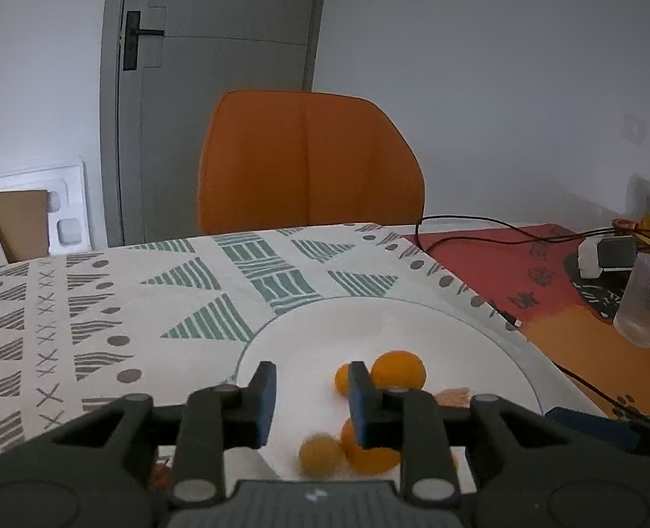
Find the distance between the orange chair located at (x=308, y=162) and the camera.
31 inches
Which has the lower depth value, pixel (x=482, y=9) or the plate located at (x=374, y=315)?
the plate located at (x=374, y=315)
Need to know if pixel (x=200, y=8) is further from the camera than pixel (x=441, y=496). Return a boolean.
true
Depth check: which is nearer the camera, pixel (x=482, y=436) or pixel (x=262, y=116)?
pixel (x=482, y=436)
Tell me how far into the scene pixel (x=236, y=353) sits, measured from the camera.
12 inches
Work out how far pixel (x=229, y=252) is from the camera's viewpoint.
18 inches
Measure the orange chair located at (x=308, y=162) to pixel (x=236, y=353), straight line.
22 inches
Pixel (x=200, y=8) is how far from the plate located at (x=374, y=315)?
59 inches
